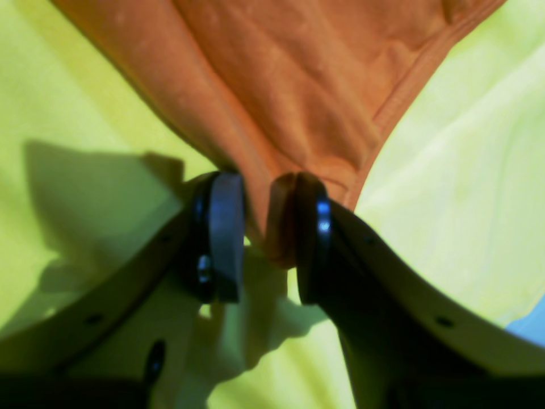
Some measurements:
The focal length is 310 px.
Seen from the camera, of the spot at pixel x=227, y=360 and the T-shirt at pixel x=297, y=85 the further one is the spot at pixel x=227, y=360.
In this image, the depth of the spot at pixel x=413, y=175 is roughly 171 millimeters.
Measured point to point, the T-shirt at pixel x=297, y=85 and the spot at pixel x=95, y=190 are 87 millimeters apart.
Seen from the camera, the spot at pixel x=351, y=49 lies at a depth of 135 millimeters.
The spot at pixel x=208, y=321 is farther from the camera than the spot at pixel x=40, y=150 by 37 millimeters.
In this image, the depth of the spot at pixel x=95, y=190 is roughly 114 millimeters.
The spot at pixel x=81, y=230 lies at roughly 116 millimeters from the camera.
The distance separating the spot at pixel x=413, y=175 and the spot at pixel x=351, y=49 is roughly 76 millimeters.
